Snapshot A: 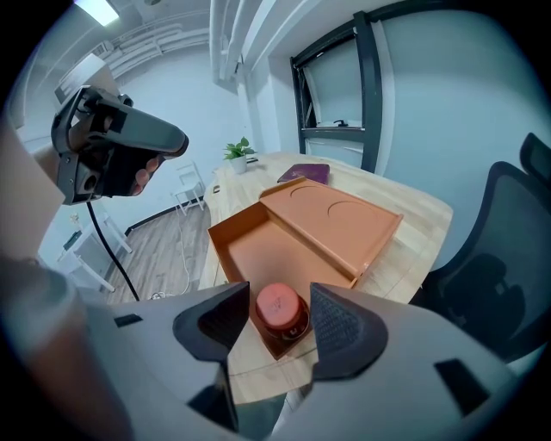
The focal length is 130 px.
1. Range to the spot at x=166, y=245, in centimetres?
145.5 centimeters
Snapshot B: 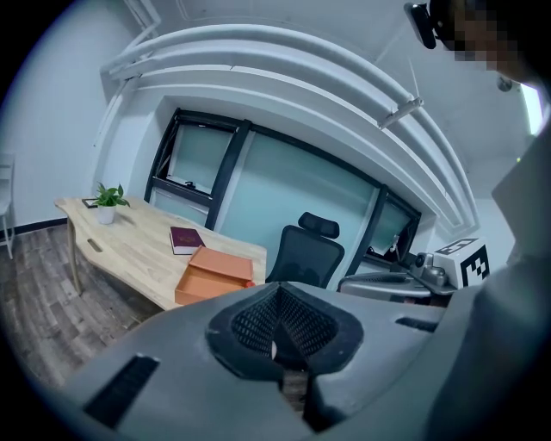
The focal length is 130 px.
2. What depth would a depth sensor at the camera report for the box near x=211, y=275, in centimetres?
43.1 centimeters
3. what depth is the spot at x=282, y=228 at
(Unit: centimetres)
135.8 centimeters
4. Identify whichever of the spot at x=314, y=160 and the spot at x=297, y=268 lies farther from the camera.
The spot at x=314, y=160
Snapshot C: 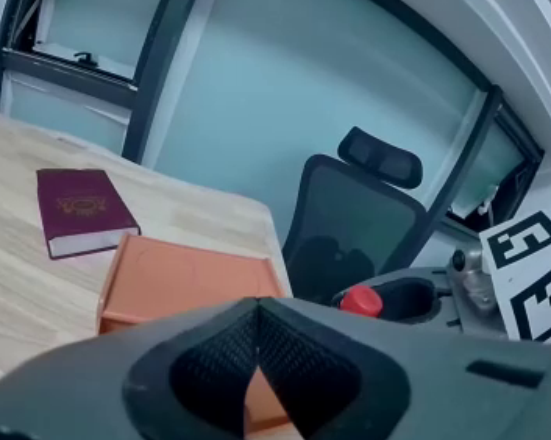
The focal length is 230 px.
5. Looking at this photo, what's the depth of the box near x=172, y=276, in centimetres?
29.9 centimeters
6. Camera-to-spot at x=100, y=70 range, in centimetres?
82.3 centimeters
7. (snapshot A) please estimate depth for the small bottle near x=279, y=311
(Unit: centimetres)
7.5 centimeters
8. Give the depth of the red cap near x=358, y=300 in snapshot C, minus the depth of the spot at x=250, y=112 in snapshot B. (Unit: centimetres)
-77.2 centimeters
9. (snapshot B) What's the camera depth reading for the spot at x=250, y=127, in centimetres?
115.9 centimeters
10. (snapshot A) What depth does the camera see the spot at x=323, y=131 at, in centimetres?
107.3 centimeters
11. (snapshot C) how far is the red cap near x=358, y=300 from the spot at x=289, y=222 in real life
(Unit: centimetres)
110.6 centimeters
